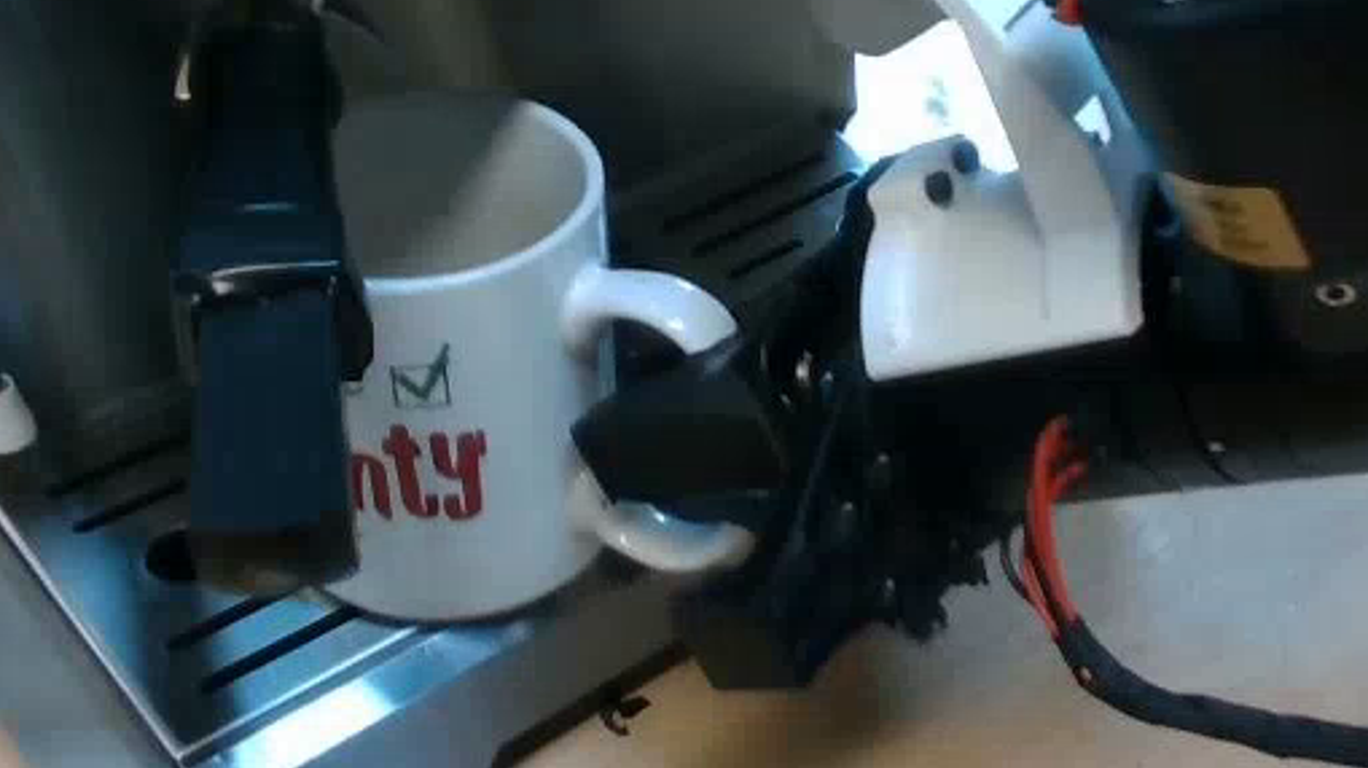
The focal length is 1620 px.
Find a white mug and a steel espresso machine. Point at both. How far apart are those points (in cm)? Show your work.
White mug: at (474, 205), depth ≈ 36.0 cm
Steel espresso machine: at (186, 688), depth ≈ 35.9 cm
Offset in the image plane ≈ 12.3 cm
Depth offset = 36.0 - 35.9 = 0.1 cm
Distance = √(offset in the image plane² + depth offset²) = √(12.3² + 0.1²) = 12.3 cm
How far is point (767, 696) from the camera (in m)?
0.438
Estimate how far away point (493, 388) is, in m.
0.330
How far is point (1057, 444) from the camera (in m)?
0.270
